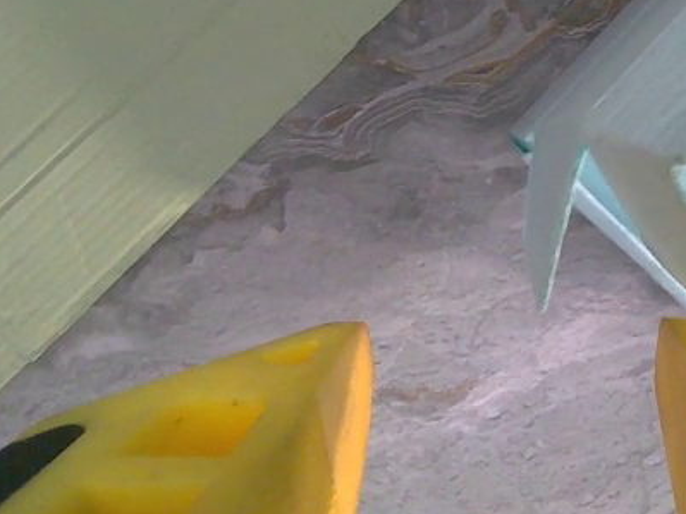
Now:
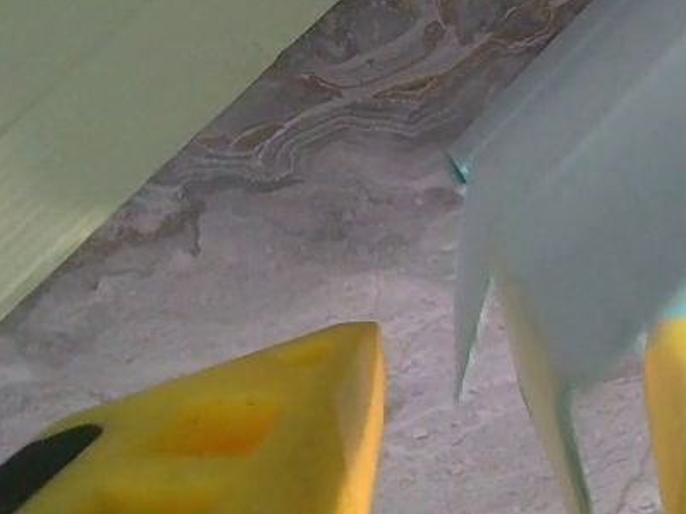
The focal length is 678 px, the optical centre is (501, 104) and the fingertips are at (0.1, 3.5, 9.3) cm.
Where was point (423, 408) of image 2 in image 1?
[495, 387]
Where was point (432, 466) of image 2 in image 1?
[505, 448]
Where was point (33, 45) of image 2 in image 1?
[142, 33]
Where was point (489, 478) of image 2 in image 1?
[561, 463]
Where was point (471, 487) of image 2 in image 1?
[544, 471]
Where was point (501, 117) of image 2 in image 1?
[562, 90]
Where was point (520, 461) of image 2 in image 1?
[592, 446]
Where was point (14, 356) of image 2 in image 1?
[116, 326]
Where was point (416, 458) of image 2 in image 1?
[489, 439]
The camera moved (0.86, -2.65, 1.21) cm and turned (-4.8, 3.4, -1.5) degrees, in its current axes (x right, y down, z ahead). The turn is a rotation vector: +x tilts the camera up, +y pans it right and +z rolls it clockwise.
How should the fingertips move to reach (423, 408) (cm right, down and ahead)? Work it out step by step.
Match in image 1: (495, 387)
Lens distortion: small
Corrected for the turn = (495, 387) rotated by (4.8, -3.4, 1.5) degrees = (449, 322)
Disparity in y = 322 - 408 = -86 px
Pixels from centre = 322 - 104 = 218 px
Depth = (focal length * move down - pixels from centre * move ahead) / disparity = (678 * (-2.65) - 218 * 1.21) / (-86) = (-1796.7 - 263.78) / (-86) = -2060.48 / (-86) = 24.0 cm
Right of the camera = (x - centre x) * depth / focal length = (423 - 501) * 24.0 / 678 = -2.8 cm
Down from the camera = (y - centre y) * depth / focal length = (408 - 104) * 24.0 / 678 = 10.8 cm
From the fingertips = (right, down, depth) - fingertips = (-2.8, 10.8, 24.0) - (0.1, 3.5, 9.3) = (-2.9, 7.3, 14.7) cm
Between the fingers? no
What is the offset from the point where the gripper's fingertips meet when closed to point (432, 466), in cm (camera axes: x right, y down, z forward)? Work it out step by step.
Match in image 1: (505, 448)
Lens distortion: small
Corrected for the turn = (505, 448) rotated by (4.8, -3.4, 1.5) degrees = (457, 379)
Disparity in y = 379 - 466 = -87 px
Pixels from centre = 379 - 104 = 275 px
Depth = (focal length * move down - pixels from centre * move ahead) / disparity = (678 * (-2.65) - 275 * 1.21) / (-87) = (-1796.7 - 332.75) / (-87) = -2129.45 / (-87) = 24.5 cm
Right of the camera: about -2.5 cm
Down from the camera: about 13.3 cm
From the fingertips = (right, down, depth) - fingertips = (-2.5, 13.3, 24.5) - (0.1, 3.5, 9.3) = (-2.6, 9.8, 15.2) cm
Between the fingers? no
